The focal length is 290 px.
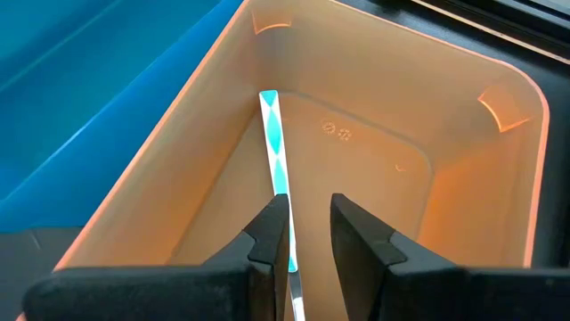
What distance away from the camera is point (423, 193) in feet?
0.534

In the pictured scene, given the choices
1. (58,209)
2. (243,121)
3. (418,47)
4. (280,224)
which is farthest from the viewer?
(243,121)

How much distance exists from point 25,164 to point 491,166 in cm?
23.7

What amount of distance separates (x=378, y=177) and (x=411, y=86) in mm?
53

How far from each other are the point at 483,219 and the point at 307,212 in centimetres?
8.0

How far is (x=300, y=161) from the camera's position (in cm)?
16.6

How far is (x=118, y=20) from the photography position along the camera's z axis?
0.643 ft

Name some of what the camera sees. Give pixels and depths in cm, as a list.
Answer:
- brown bin (463, 205): 13.7 cm

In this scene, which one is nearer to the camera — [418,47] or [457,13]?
[418,47]

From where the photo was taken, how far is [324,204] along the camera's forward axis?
15.9 cm

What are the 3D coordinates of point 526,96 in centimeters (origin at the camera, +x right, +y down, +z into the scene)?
(9.7, -2.6, 11.5)

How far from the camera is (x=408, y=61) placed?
134mm

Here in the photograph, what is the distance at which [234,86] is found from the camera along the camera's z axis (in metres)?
0.133

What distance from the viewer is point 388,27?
0.417 feet

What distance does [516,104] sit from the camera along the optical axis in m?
0.118

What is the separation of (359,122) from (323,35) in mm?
60

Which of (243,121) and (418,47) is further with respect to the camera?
(243,121)

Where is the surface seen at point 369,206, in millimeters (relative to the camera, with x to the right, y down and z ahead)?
(47, 25, 159)
